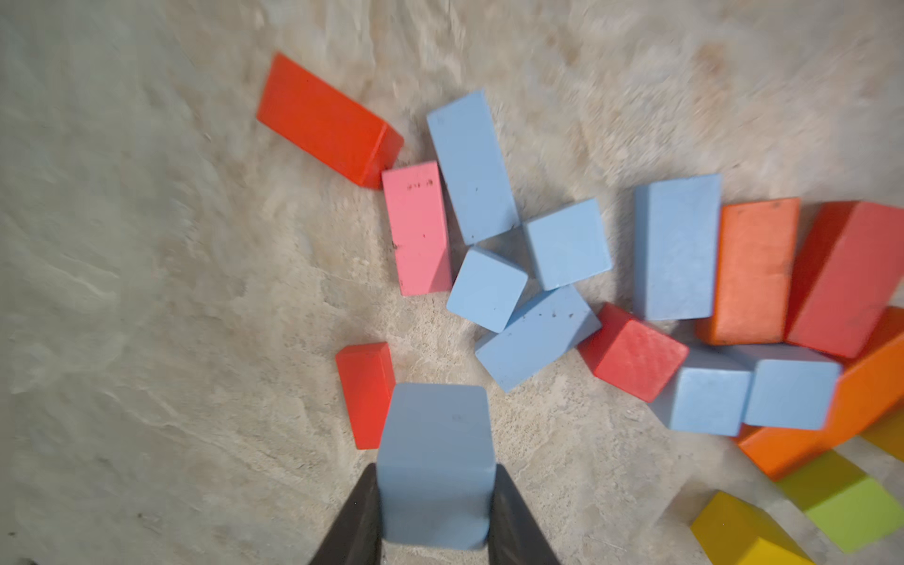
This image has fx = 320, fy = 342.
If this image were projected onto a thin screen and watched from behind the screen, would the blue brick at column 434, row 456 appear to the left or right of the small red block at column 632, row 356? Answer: Right.
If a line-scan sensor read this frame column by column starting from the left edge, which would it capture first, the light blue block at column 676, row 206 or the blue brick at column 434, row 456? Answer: The blue brick.
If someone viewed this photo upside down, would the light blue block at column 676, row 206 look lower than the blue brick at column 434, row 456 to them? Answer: Yes.
